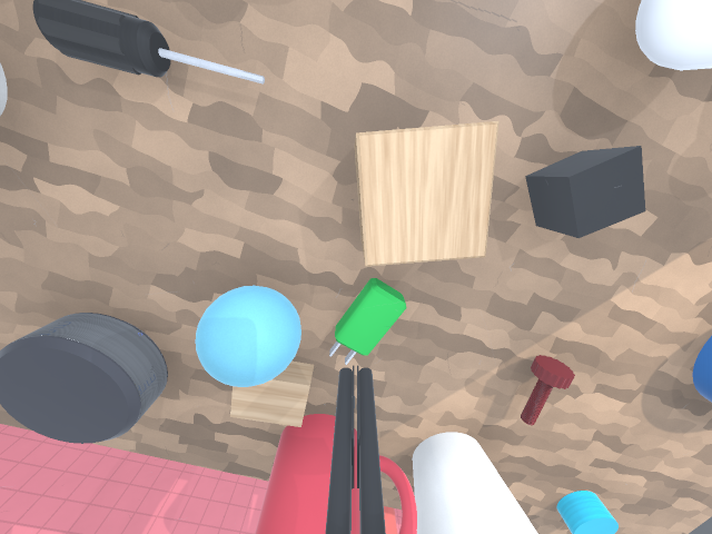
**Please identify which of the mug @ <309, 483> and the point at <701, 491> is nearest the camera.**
the mug @ <309, 483>

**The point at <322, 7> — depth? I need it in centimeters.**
12.4 cm

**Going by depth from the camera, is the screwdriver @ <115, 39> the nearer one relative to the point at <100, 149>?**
yep

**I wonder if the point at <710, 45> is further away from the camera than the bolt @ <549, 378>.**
nope

